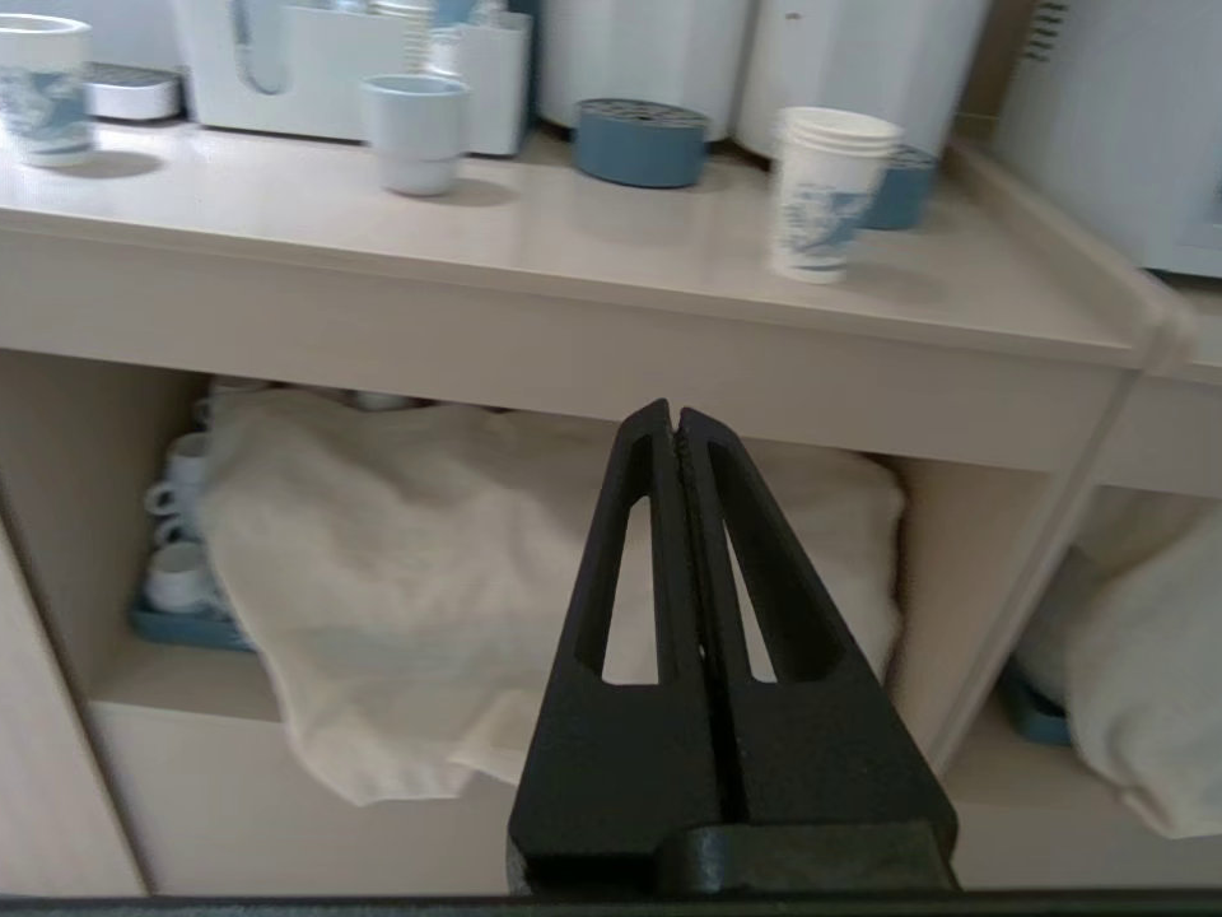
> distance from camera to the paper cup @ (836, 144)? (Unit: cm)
Roughly 50.7 centimetres.
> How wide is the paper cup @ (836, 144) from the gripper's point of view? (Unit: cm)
Probably around 6.2 centimetres.
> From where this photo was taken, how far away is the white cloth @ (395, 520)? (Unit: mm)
It's roughly 816 millimetres from the lens.
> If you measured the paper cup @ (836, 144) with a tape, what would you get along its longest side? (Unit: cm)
Looks like 11.4 centimetres.
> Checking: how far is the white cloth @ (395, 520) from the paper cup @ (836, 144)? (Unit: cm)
Around 52.6 centimetres, point to point.
